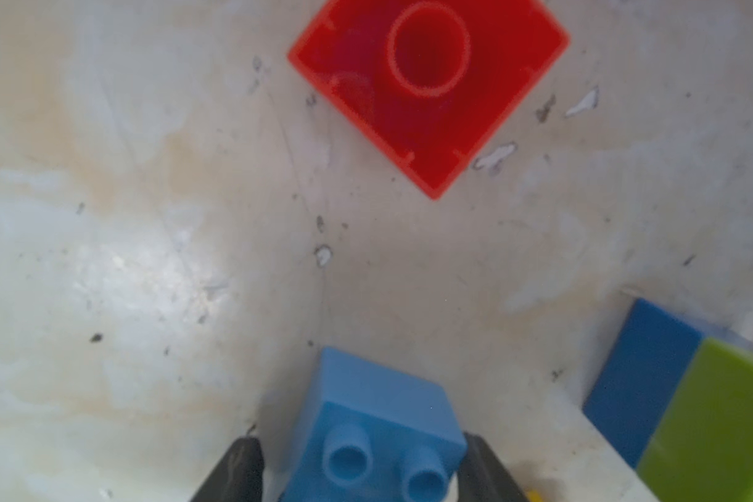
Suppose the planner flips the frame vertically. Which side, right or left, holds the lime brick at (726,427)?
right
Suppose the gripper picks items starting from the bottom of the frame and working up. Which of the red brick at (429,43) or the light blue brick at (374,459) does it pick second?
the red brick
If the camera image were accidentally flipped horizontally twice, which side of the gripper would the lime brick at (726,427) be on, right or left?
right
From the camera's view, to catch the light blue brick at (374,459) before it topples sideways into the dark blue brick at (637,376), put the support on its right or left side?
right
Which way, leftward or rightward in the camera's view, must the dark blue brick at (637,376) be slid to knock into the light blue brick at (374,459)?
leftward
